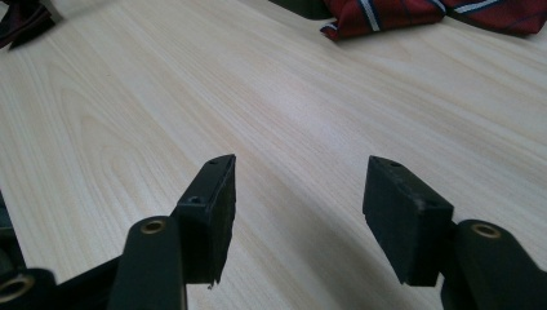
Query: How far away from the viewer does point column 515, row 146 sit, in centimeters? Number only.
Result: 13.0
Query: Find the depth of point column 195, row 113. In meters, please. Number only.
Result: 0.180
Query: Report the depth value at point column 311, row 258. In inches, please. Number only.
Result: 5.0
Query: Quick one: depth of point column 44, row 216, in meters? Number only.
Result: 0.170
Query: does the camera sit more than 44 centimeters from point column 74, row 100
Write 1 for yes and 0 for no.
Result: 0
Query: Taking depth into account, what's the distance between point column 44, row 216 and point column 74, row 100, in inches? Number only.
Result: 3.6
